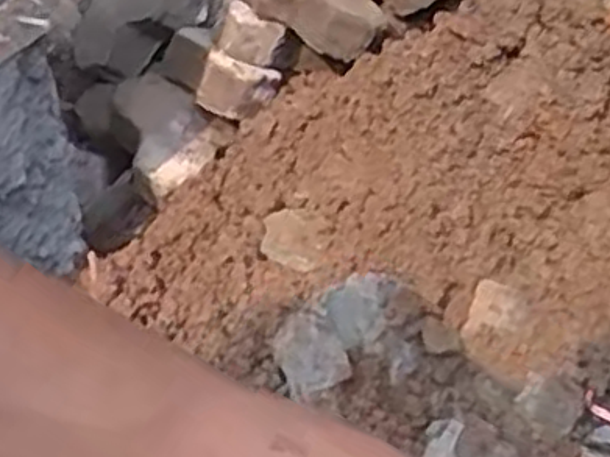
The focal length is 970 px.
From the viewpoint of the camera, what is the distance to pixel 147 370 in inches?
13.99

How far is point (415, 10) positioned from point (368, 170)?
0.724ft

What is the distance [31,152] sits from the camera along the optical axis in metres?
0.921

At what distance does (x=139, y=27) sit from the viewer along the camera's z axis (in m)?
1.217

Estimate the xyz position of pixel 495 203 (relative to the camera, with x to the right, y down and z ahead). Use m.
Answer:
(0.196, -0.026, 1.012)

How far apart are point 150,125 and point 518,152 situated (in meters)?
0.424

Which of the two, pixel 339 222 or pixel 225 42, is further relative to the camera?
pixel 225 42

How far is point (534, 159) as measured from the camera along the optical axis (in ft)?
3.326

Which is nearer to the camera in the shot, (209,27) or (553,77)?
(553,77)

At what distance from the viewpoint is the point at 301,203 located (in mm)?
1038

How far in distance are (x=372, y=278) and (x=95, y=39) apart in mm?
553

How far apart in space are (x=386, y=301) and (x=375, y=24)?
312mm

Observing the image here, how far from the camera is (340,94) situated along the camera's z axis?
1026 millimetres

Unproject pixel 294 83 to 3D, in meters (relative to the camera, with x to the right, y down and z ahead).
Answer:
(-0.013, -0.172, 1.144)

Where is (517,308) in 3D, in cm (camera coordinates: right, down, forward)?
(21.1, 7.8, 98.1)

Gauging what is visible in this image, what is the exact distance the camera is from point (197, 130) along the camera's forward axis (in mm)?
1140

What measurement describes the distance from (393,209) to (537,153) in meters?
0.179

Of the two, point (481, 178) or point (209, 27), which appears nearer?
point (481, 178)

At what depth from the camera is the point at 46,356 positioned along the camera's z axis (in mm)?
335

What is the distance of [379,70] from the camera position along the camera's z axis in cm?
99.7

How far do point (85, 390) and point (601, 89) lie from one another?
2.547 ft
